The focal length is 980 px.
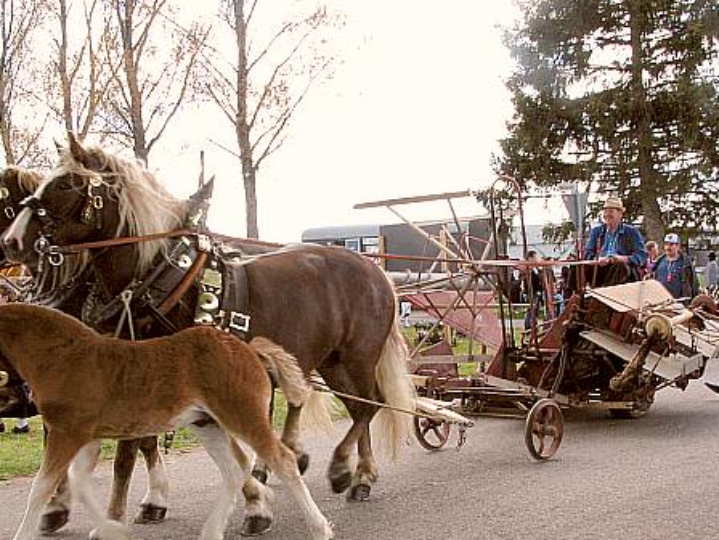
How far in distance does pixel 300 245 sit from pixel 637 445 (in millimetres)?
3480

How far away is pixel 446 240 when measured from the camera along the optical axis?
10.0 meters

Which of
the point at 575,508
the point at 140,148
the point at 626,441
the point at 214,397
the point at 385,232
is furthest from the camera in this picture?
the point at 385,232

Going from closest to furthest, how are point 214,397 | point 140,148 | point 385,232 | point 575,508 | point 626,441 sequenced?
point 214,397 → point 575,508 → point 626,441 → point 140,148 → point 385,232

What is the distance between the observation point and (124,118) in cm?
1808

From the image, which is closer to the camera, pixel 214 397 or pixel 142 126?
pixel 214 397

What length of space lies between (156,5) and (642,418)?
12.0 meters

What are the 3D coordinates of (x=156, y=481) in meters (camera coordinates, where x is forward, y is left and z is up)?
(5.78, 1.21, -1.25)

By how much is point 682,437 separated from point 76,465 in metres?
5.54

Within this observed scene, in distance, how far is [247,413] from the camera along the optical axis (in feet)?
15.7

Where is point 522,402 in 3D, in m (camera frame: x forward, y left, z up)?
(8.44, -1.41, -1.14)

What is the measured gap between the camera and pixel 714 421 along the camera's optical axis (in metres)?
9.25

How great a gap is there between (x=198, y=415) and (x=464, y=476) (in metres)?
2.71

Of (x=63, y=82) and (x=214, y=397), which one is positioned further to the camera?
(x=63, y=82)

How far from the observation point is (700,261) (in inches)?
1359

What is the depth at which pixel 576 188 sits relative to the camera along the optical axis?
83.7ft

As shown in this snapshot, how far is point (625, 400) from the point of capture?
29.2 ft

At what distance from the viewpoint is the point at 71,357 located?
458cm

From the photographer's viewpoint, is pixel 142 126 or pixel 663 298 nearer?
pixel 663 298

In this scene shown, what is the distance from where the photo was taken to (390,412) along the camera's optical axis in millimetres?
6919

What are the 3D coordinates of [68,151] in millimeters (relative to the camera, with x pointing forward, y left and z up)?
(5200, 1545, 625)

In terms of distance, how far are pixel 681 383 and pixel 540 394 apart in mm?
1648

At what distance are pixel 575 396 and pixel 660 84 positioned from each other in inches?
708
